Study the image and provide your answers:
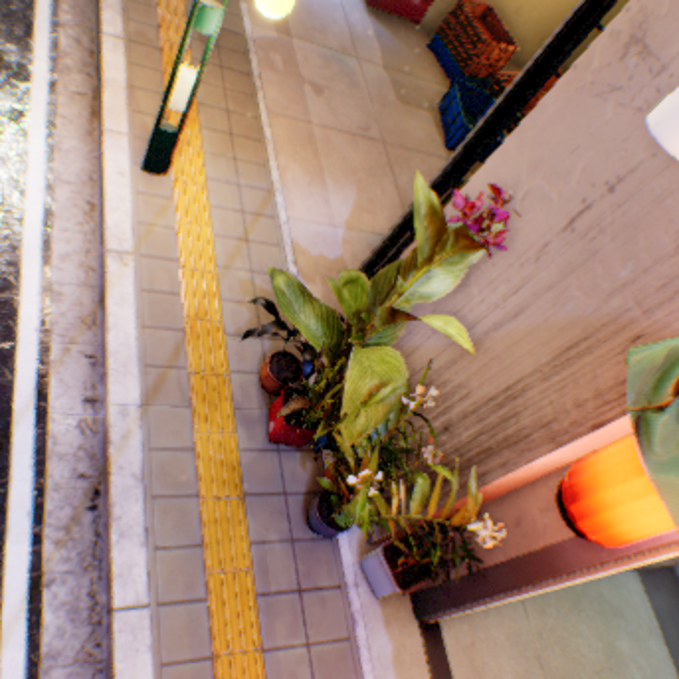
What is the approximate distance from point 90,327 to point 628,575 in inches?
207

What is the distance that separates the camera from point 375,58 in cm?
865

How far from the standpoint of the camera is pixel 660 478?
2.08 metres

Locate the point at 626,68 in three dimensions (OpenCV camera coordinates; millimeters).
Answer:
(1386, -1317, 3245)

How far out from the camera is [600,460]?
3.04 meters

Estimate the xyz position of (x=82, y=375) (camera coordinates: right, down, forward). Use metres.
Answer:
(-1.94, 0.27, 4.61)

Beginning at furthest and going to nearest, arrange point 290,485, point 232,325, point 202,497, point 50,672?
point 232,325, point 290,485, point 202,497, point 50,672

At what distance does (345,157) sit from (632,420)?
5.61 meters

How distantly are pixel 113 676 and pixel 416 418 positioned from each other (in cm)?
249

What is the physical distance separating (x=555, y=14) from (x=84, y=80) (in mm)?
7287

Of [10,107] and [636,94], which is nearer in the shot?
[636,94]

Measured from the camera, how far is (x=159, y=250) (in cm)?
530

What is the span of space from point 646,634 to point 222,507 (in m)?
4.00

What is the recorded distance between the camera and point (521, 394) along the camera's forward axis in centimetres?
362

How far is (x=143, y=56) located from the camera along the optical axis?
21.2 feet

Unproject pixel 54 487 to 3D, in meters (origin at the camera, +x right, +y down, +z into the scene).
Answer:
(-1.93, 1.01, 4.11)

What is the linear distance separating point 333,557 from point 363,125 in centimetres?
518

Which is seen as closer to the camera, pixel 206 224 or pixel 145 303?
pixel 145 303

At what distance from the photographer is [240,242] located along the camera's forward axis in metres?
5.79

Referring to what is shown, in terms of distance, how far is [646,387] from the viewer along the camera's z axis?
218 centimetres

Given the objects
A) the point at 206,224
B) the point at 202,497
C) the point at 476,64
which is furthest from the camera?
the point at 476,64

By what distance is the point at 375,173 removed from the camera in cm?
732

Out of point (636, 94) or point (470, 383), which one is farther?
point (470, 383)
